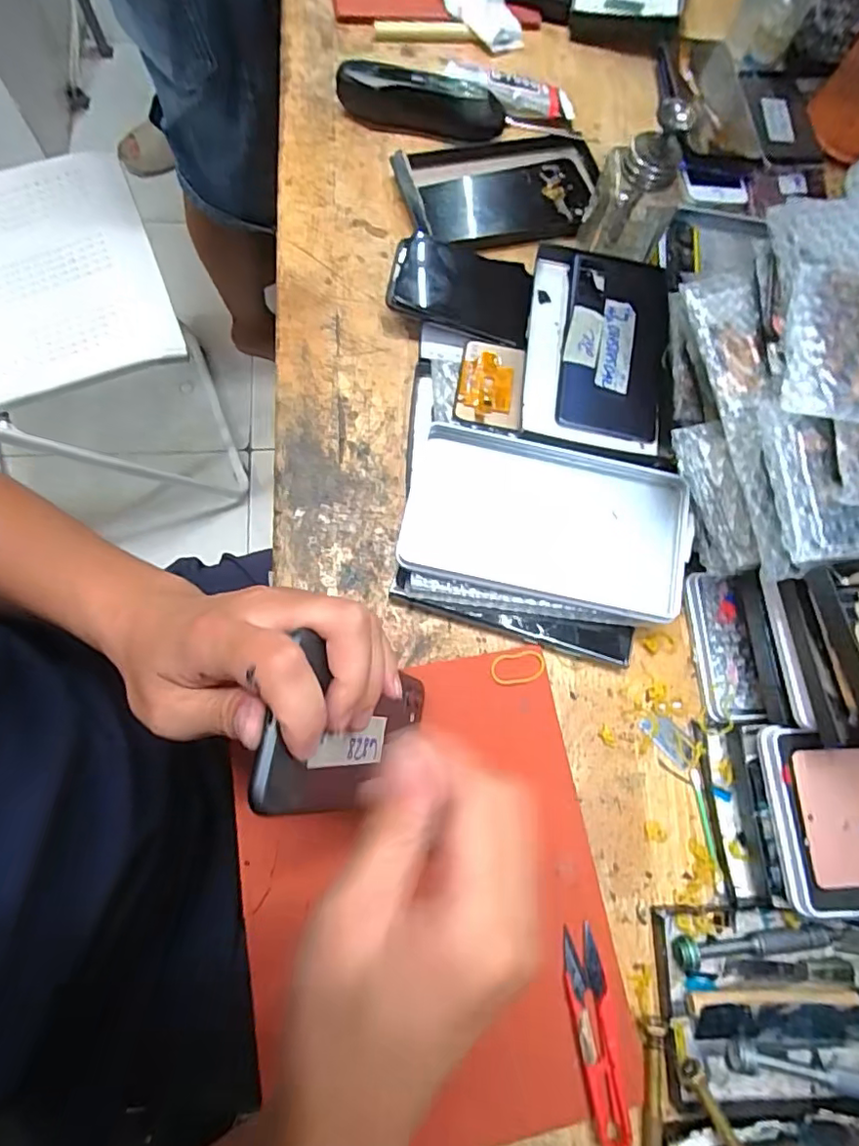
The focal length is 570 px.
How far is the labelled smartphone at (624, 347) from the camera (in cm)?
42.4
